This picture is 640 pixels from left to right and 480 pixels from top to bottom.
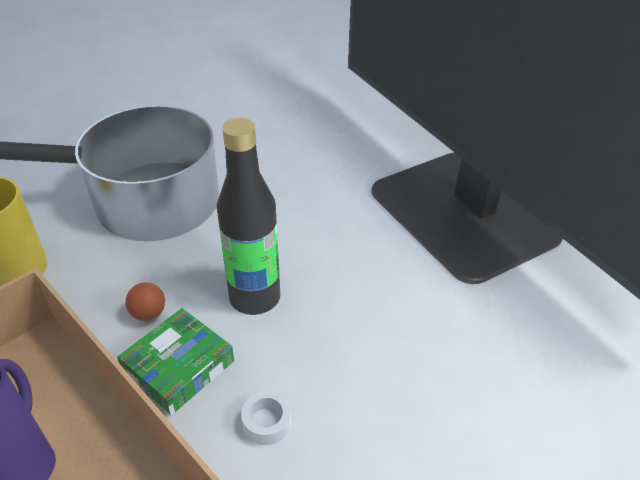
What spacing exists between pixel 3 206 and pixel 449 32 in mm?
560

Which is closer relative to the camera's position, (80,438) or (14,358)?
(80,438)

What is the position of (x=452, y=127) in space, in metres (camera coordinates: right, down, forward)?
(0.166, -0.141, 0.792)

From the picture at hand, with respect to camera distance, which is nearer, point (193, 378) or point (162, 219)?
point (193, 378)

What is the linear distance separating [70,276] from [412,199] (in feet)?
1.456

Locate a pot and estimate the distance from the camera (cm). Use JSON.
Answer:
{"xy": [141, 158], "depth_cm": 90.2}

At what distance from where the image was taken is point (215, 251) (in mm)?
789

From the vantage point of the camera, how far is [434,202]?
33.31 inches

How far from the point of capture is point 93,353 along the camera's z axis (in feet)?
2.057

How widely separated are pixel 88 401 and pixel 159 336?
9.2cm

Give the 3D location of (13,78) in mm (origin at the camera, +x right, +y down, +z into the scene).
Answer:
(-530, -279, 1095)

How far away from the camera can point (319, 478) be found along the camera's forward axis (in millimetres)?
577

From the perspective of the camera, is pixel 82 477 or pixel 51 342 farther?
pixel 51 342

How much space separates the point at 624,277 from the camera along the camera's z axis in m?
0.634

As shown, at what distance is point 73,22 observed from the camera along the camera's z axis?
1.256 m

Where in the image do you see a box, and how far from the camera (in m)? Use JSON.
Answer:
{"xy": [176, 360], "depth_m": 0.636}

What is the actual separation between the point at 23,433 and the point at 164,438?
0.122 metres

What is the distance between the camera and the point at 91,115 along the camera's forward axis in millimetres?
1012

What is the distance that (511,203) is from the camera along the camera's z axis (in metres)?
0.846
